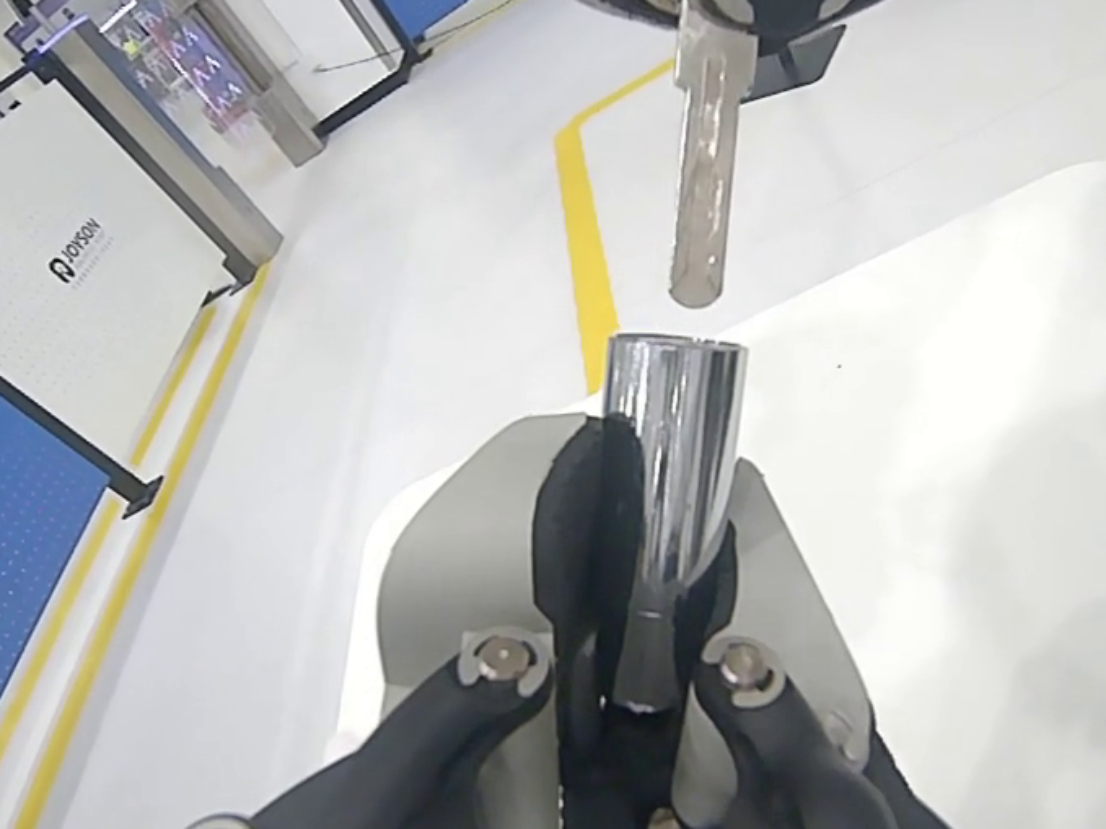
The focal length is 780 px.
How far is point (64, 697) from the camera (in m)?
2.08
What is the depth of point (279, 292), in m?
3.41
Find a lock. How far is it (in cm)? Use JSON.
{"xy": [671, 455], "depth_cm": 10.9}
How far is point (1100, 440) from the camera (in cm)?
37.0
